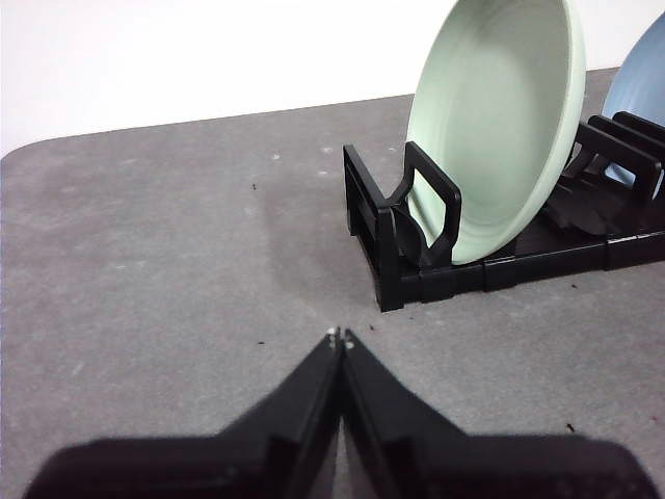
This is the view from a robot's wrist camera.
the spot at pixel x=278, y=109 z-depth = 76 cm
viewer distance to the spot at pixel x=536, y=75 = 29 cm
depth reading for the spot at pixel x=384, y=258 = 31 cm
the spot at pixel x=376, y=29 distance from viewpoint = 73 cm
farther from viewpoint the spot at pixel x=333, y=361 vs the spot at pixel x=645, y=388 = the spot at pixel x=645, y=388
the spot at pixel x=503, y=107 distance from viewpoint = 32 cm
Distance (the spot at pixel x=376, y=29, the spot at pixel x=278, y=109) = 19 cm
